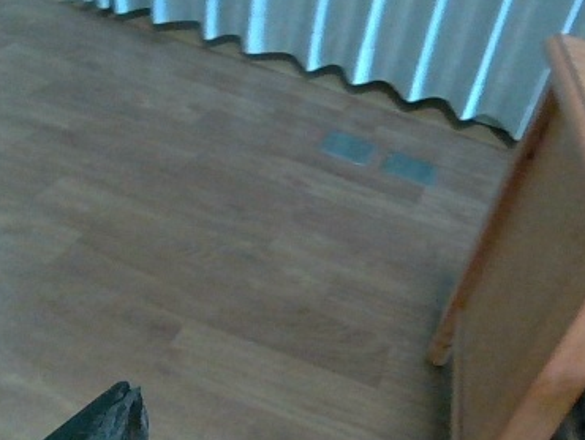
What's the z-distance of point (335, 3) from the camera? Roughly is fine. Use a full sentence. Measured from the camera, point (335, 3) is 184 centimetres away.
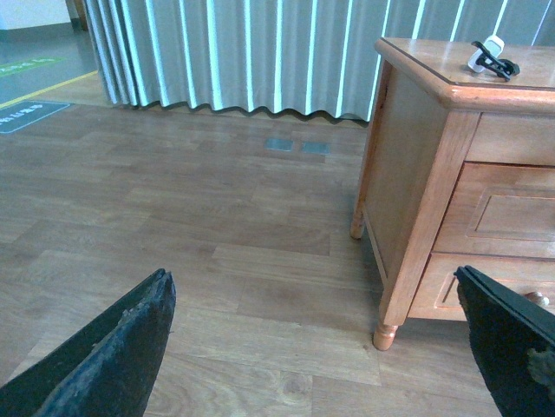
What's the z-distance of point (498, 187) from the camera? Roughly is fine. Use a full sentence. Measured from the camera, point (498, 187) is 45 centimetres away.
